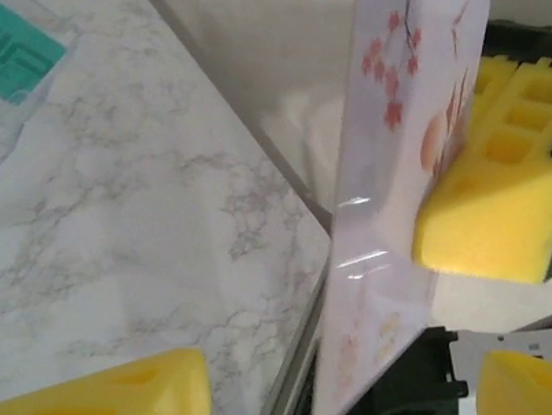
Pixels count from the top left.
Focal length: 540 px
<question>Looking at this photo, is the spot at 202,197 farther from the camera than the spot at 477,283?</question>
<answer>no</answer>
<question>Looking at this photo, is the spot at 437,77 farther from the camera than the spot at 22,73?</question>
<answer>no</answer>
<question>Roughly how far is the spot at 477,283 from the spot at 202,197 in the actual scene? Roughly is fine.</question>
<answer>416 millimeters</answer>
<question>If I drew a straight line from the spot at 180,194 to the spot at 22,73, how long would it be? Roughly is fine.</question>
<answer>196 millimeters</answer>
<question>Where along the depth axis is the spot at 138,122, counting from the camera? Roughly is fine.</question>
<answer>515 millimeters</answer>
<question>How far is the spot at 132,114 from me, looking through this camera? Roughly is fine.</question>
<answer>513 millimeters</answer>
